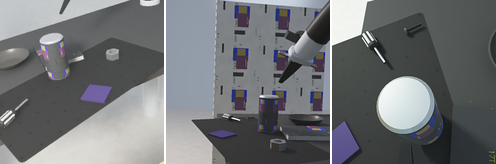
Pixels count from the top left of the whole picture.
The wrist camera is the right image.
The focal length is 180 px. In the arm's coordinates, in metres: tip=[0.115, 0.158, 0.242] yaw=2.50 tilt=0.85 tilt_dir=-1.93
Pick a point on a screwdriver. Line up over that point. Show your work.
Screwdriver: at (372, 44)
Spot straight below the gripper: (436, 156)
Error right in the image ~ -0.116 m
Error up in the image ~ 0.219 m
Image right, in the arm's axes = (cos(yaw), sin(yaw)) = (cos(2.50), sin(2.50)) = (-0.801, 0.598)
Image up, in the arm's axes = (-sin(yaw), cos(yaw)) = (-0.598, -0.801)
Move = error right * image right + error up * image up = -0.116 * (-0.801, 0.598) + 0.219 * (-0.598, -0.801) = (-0.038, -0.245) m
Target = tip + move = (0.115, 0.158) + (-0.038, -0.245) = (0.077, -0.087) m
Distance to move = sqrt((-0.038)**2 + (-0.245)**2) = 0.248 m
Lined up to begin with (within 0.02 m)? 0.248 >= 0.02, so no
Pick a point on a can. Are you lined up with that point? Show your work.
Can: at (410, 110)
Spot straight below the gripper: (436, 156)
Error right in the image ~ -0.012 m
Error up in the image ~ 0.039 m
Image right, in the arm's axes = (cos(yaw), sin(yaw)) = (cos(2.50), sin(2.50)) = (-0.801, 0.598)
Image up, in the arm's axes = (-sin(yaw), cos(yaw)) = (-0.598, -0.801)
Move = error right * image right + error up * image up = -0.012 * (-0.801, 0.598) + 0.039 * (-0.598, -0.801) = (-0.014, -0.038) m
Target = tip + move = (0.115, 0.158) + (-0.014, -0.038) = (0.101, 0.120) m
Distance to move = sqrt((-0.014)**2 + (-0.038)**2) = 0.040 m
Lined up (within 0.02 m)? 0.040 >= 0.02, so no
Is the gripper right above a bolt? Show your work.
Bolt: at (412, 28)
Spot straight below the gripper: (436, 156)
Error right in the image ~ -0.031 m
Error up in the image ~ 0.250 m
Image right, in the arm's axes = (cos(yaw), sin(yaw)) = (cos(2.50), sin(2.50)) = (-0.801, 0.598)
Image up, in the arm's axes = (-sin(yaw), cos(yaw)) = (-0.598, -0.801)
Move = error right * image right + error up * image up = -0.031 * (-0.801, 0.598) + 0.250 * (-0.598, -0.801) = (-0.125, -0.219) m
Target = tip + move = (0.115, 0.158) + (-0.125, -0.219) = (-0.010, -0.061) m
Distance to move = sqrt((-0.125)**2 + (-0.219)**2) = 0.252 m
Lined up (within 0.02 m)? 0.252 >= 0.02, so no
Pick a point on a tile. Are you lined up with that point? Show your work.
Tile: at (339, 145)
Spot straight below the gripper: (436, 156)
Error right in the image ~ -0.173 m
Error up in the image ~ 0.017 m
Image right, in the arm's axes = (cos(yaw), sin(yaw)) = (cos(2.50), sin(2.50)) = (-0.801, 0.598)
Image up, in the arm's axes = (-sin(yaw), cos(yaw)) = (-0.598, -0.801)
Move = error right * image right + error up * image up = -0.173 * (-0.801, 0.598) + 0.017 * (-0.598, -0.801) = (0.128, -0.117) m
Target = tip + move = (0.115, 0.158) + (0.128, -0.117) = (0.243, 0.041) m
Distance to move = sqrt(0.128**2 + (-0.117)**2) = 0.173 m
Lined up (within 0.02 m)? 0.173 >= 0.02, so no
